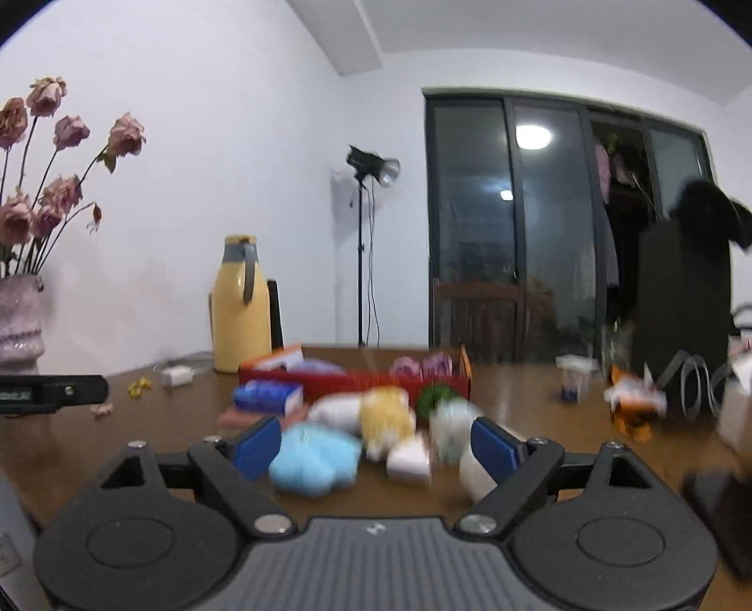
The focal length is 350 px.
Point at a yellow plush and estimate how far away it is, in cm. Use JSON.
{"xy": [387, 421], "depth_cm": 33.7}
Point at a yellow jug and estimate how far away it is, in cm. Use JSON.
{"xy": [241, 325], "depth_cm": 70.8}
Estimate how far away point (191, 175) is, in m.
0.874
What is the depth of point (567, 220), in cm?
192.8
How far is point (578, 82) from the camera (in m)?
1.615
